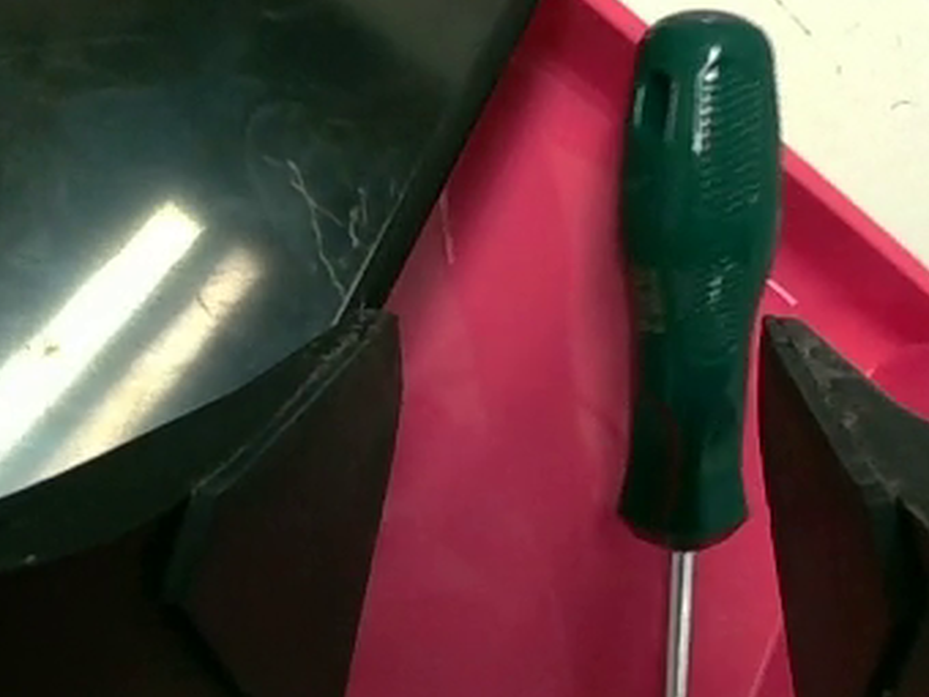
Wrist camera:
Distance from the claw tips to the screwdriver seen at (703, 110) is estimated at 5.7 cm.
